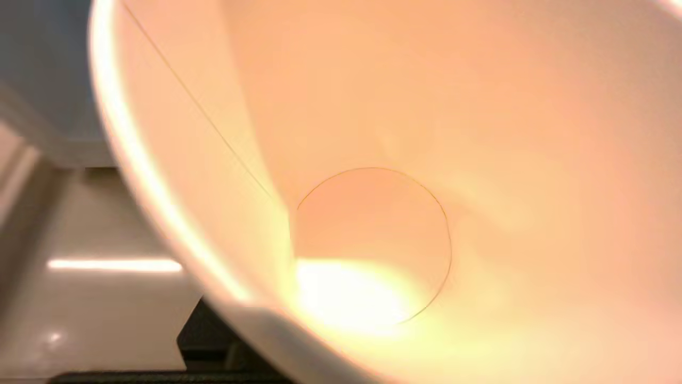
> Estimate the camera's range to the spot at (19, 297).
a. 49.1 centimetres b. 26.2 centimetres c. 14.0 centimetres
b. 26.2 centimetres
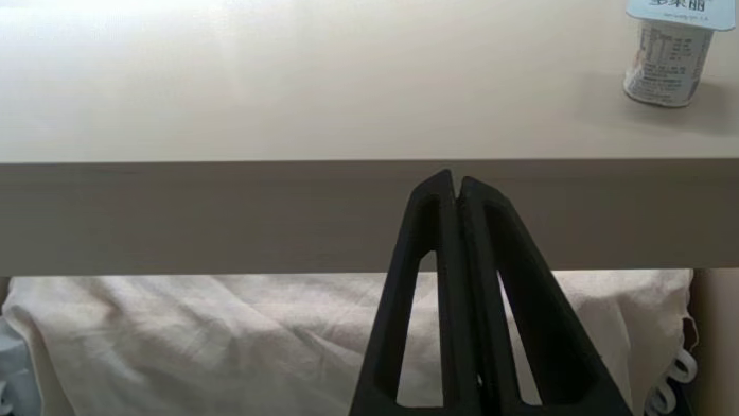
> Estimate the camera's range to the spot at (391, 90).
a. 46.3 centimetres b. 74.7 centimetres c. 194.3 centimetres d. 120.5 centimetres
a. 46.3 centimetres
